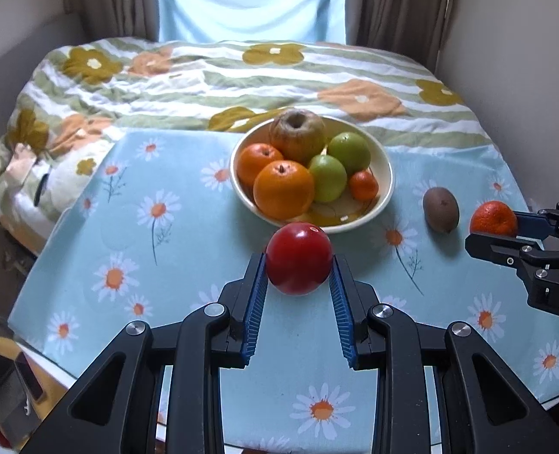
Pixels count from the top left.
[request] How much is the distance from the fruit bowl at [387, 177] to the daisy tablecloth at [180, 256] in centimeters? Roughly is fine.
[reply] ~26 cm
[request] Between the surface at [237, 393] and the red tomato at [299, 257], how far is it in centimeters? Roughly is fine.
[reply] 17 cm
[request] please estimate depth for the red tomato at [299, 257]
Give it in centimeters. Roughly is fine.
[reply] Looks like 10 cm.
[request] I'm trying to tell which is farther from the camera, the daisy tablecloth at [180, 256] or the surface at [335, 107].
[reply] My answer is the surface at [335, 107].
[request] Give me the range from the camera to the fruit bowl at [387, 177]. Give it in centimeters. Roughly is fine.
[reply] About 30 cm from the camera.
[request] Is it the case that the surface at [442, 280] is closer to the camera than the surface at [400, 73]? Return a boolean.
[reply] True
